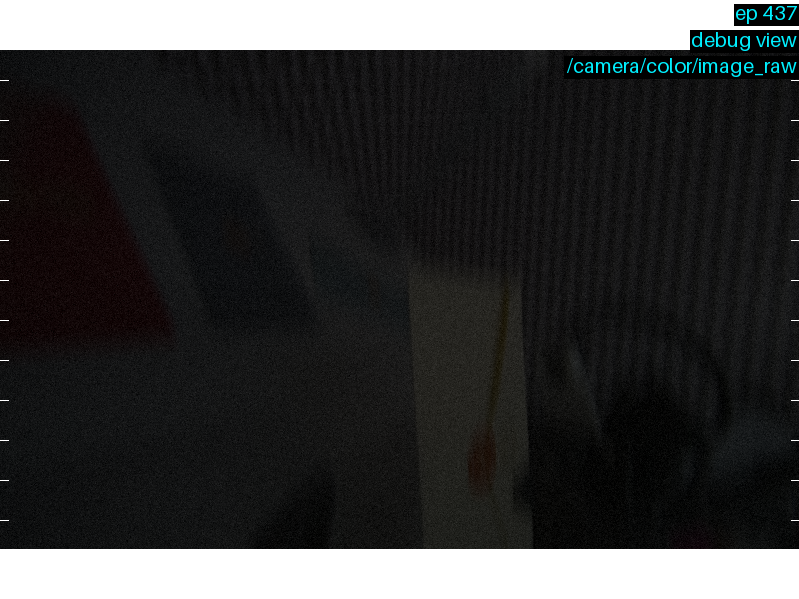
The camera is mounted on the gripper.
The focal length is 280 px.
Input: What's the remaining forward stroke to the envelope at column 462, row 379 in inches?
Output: 2.7
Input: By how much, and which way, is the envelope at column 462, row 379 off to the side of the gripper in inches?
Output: right by 0.9
